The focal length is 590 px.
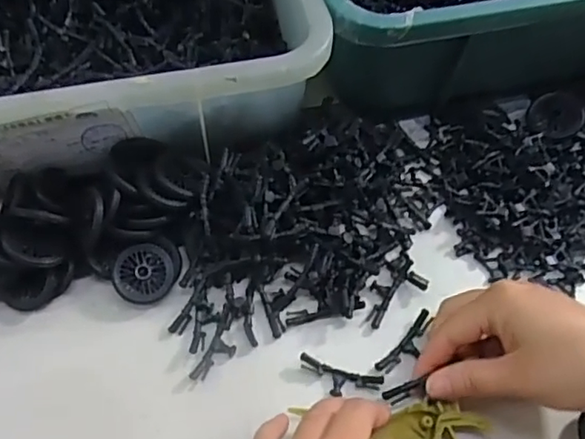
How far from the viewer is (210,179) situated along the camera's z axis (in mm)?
376

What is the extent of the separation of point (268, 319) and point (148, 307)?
0.075m

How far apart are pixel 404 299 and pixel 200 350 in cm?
12.9

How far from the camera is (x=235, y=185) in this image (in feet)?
1.240

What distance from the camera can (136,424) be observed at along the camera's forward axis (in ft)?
1.074

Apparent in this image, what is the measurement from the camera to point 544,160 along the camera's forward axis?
0.405 metres

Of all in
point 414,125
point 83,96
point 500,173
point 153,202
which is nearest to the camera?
point 83,96

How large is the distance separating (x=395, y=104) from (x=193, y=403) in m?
0.267

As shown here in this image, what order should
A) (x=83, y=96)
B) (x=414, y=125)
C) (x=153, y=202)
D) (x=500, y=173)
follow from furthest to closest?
(x=414, y=125) → (x=500, y=173) → (x=153, y=202) → (x=83, y=96)

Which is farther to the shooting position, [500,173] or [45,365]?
[500,173]

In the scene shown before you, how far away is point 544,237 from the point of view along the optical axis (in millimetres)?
386

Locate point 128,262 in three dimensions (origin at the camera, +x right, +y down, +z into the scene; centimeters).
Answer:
(-10.1, 2.6, 35.9)

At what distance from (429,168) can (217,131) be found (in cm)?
15.3

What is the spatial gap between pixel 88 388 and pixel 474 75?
14.85 inches

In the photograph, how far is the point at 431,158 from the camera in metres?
0.426

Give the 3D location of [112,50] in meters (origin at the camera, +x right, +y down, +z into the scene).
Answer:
(-0.132, -0.124, 0.426)

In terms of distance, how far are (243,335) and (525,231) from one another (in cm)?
19.0

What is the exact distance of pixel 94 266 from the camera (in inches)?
14.24

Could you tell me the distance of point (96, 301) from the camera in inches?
14.31

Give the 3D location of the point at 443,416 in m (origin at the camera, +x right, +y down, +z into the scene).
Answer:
(0.082, 0.107, 0.324)

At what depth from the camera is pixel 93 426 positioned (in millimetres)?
326

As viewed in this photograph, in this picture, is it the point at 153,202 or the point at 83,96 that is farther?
the point at 153,202

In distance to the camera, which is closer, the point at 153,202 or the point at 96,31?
the point at 153,202
